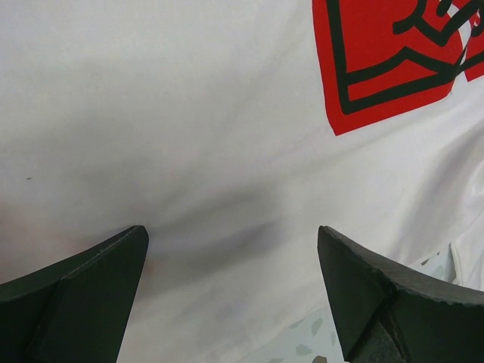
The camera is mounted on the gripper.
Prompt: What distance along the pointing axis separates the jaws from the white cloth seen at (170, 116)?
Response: 3.8 cm.

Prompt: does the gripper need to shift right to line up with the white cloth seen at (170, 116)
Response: No.

